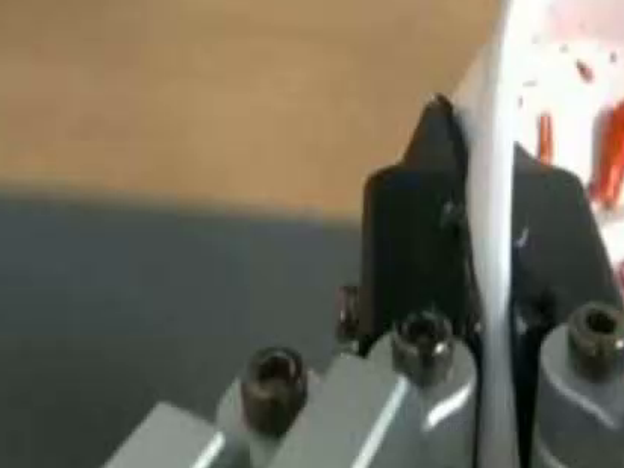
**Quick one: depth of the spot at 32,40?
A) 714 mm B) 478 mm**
B)

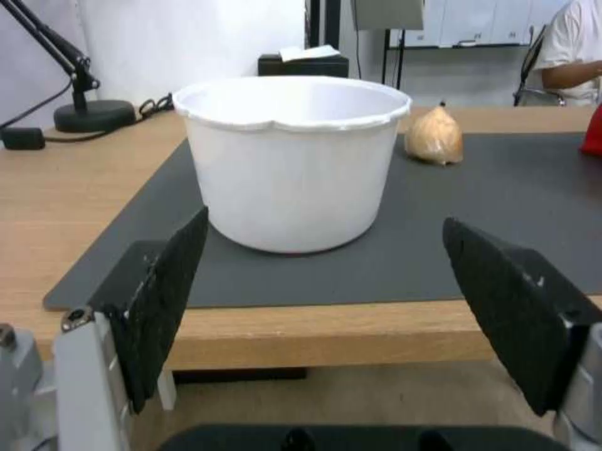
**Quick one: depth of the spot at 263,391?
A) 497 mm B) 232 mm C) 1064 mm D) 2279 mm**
C)

